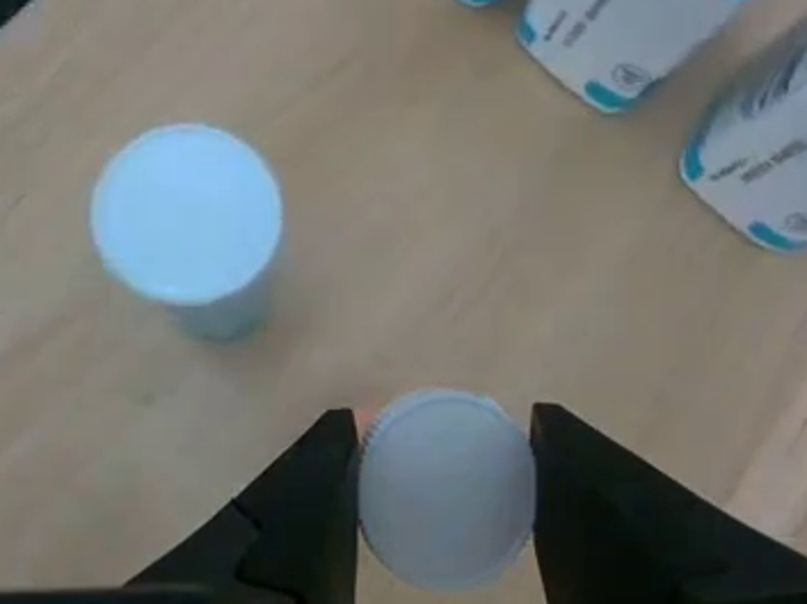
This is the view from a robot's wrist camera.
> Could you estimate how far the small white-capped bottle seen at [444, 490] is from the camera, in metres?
0.097 metres
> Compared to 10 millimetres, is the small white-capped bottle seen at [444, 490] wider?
yes
